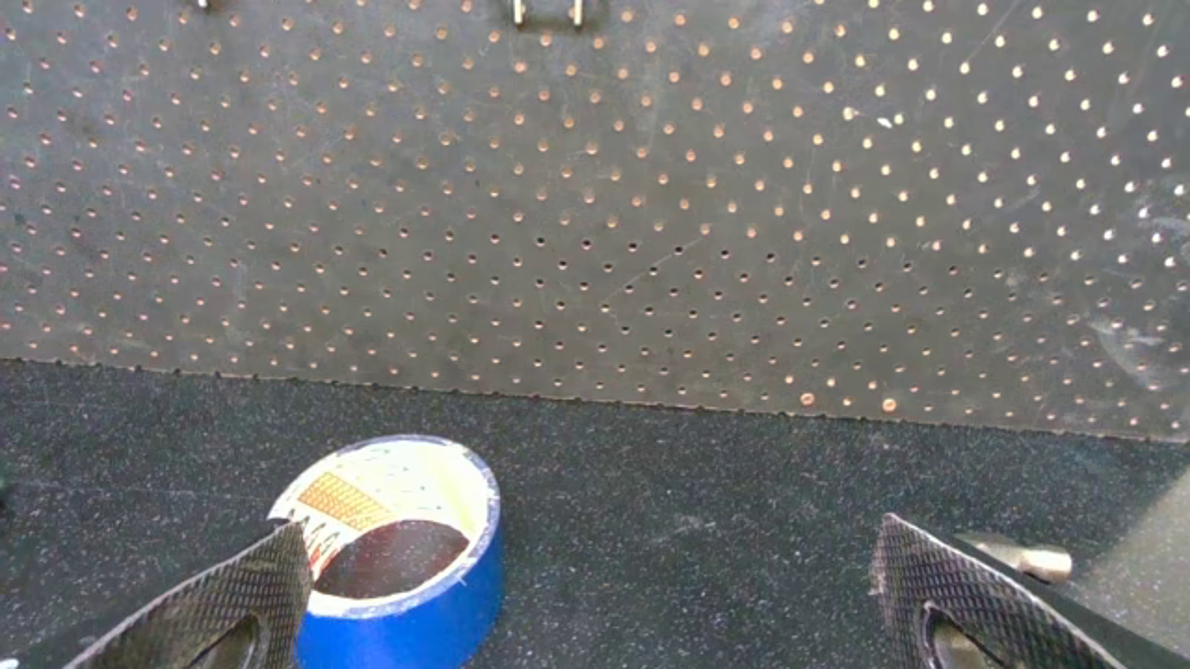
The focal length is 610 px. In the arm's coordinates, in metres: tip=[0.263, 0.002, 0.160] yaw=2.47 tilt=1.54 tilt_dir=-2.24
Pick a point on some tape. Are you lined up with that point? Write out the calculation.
Tape: at (402, 539)
Going straight down, the gripper lands: below the image
Offset right in the image ≈ -0.082 m
Offset up in the image ≈ 0.128 m
Image right, in the arm's axes = (cos(yaw), sin(yaw)) = (cos(2.47), sin(2.47)) = (-0.783, 0.622)
Image up, in the arm's axes = (-sin(yaw), cos(yaw)) = (-0.622, -0.783)
Move = offset right × image right + offset up × image up = -0.082 × (-0.783, 0.622) + 0.128 × (-0.622, -0.783) = (-0.015, -0.151) m
Goal = tip + move = (0.263, 0.002) + (-0.015, -0.151) = (0.248, -0.149) m
Length of the move = √((-0.015)² + (-0.151)²) = 0.152 m
Lined up (within 0.02 m)? 0.152 ≥ 0.02, so no
